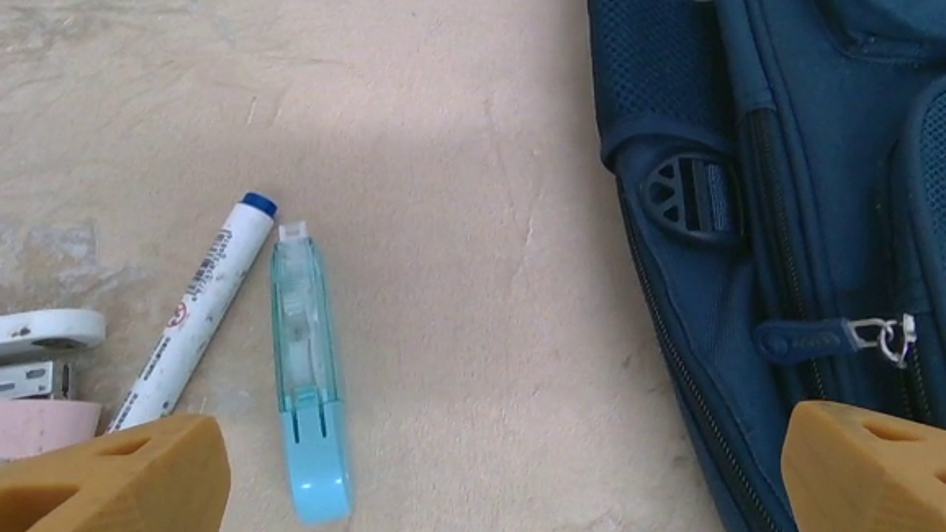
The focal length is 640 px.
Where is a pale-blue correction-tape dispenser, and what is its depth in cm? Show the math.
Location: (308, 378)
Endpoints: (289, 222), (325, 523)
Size in pixels = √((325 − 289)² + (523 − 222)²) = 303 px
True size ≈ 9.9 cm
Distance = focal length × true size ÷ size in pixels = 640 × 9.9 ÷ 303 = 20.9 cm
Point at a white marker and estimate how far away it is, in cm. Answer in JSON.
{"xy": [200, 308], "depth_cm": 20.1}
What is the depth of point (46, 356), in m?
0.193
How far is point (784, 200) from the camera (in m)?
0.191
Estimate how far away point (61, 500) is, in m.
0.071
